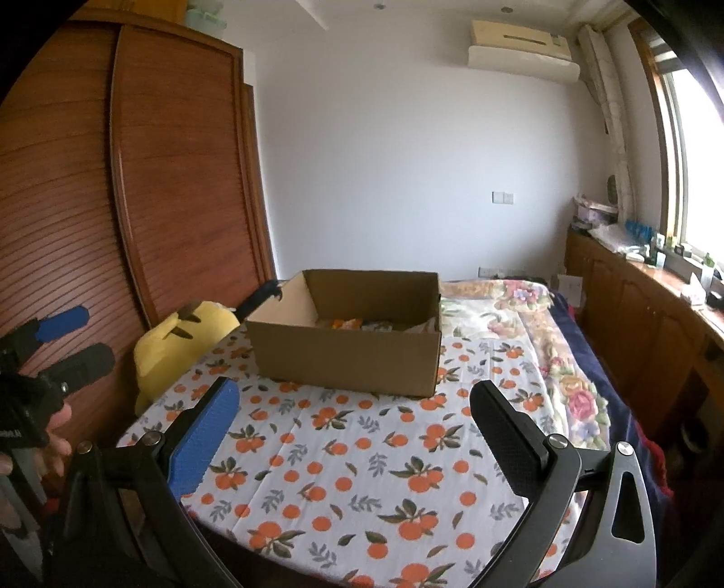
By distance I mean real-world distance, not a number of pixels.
The Euclidean distance from point [164, 372] to point [454, 374] measures two feet.
The Euclidean distance from point [474, 209] to point [541, 218] measures two feet.
The Euclidean distance from point [375, 211] to point [422, 143] measures two feet.
From the lens, point [474, 209] is about six feet away.
Comparing point [541, 218] and point [371, 493], the smaller distance from the camera belongs to point [371, 493].
